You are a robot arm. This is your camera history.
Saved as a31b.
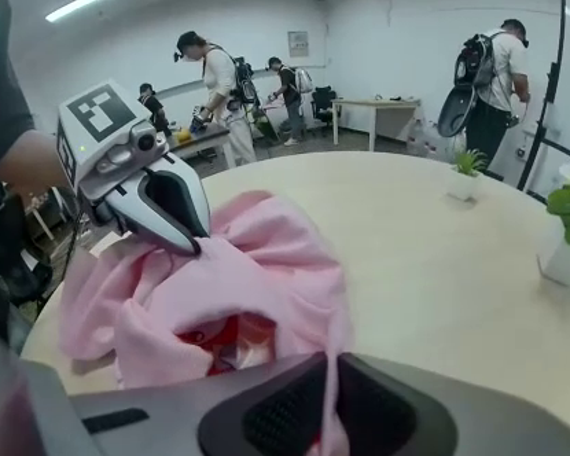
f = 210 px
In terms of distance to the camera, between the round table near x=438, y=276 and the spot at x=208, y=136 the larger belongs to the spot at x=208, y=136.
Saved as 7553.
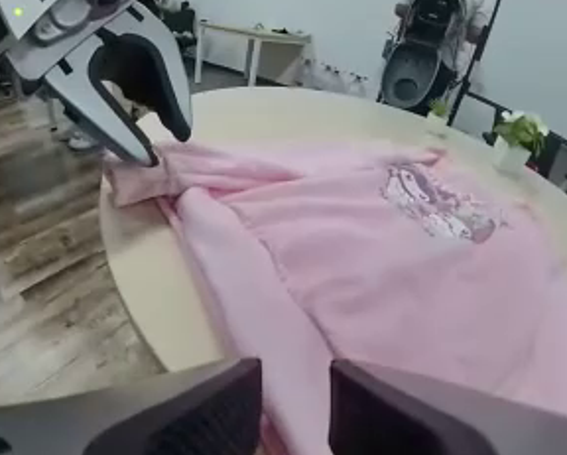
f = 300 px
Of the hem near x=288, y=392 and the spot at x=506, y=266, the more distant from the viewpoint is the spot at x=506, y=266.
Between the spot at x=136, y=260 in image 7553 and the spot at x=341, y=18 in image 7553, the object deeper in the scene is the spot at x=341, y=18 in image 7553.
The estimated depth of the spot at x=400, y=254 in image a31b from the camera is 20.4 cm.
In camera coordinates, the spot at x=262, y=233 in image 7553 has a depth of 23.5 cm.
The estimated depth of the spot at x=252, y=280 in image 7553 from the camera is 19.5 cm.
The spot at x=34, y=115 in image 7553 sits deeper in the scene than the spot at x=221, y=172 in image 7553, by 186.2 cm.
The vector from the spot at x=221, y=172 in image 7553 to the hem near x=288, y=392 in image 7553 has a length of 20.7 cm.
